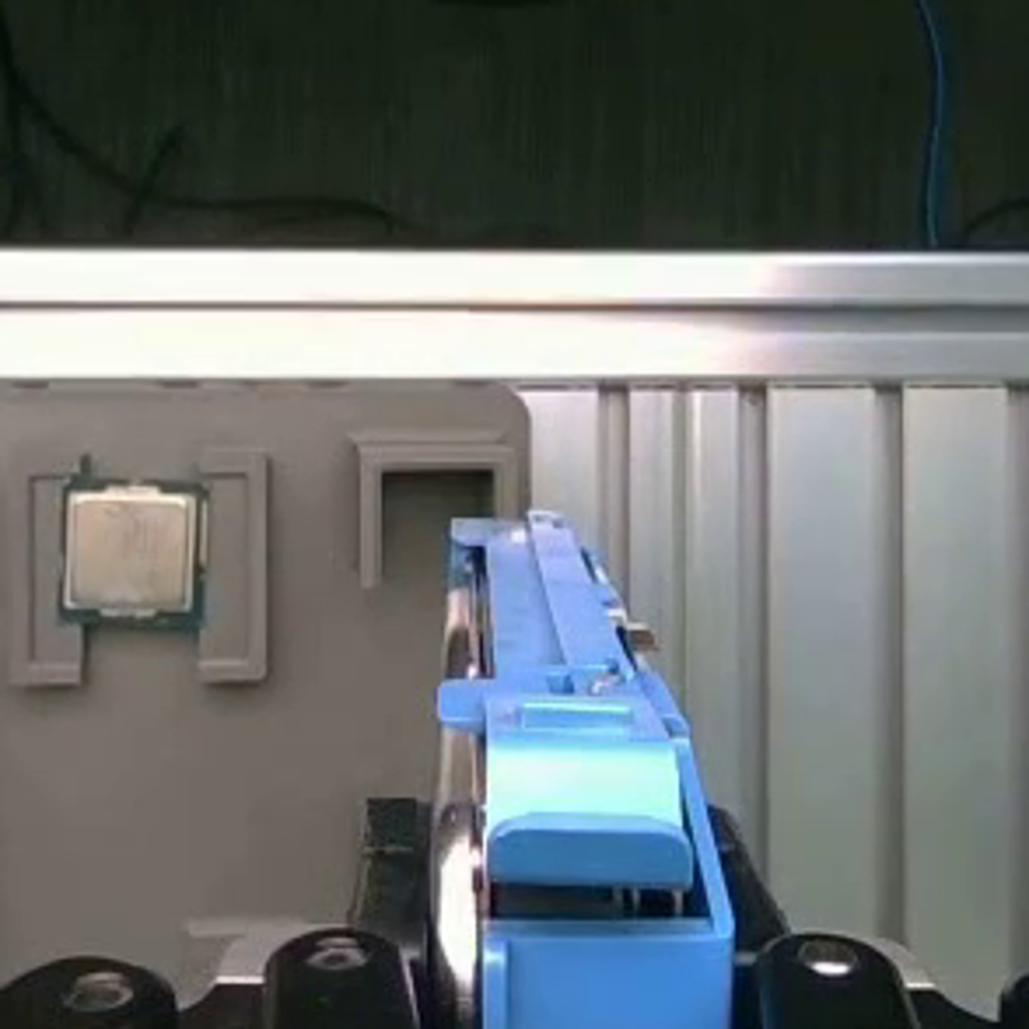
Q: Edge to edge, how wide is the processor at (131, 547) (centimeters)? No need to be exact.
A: 3
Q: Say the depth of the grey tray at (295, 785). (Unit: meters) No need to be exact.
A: 0.37
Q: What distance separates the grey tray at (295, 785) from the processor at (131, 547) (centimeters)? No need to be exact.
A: 8
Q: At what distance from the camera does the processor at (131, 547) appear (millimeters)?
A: 355
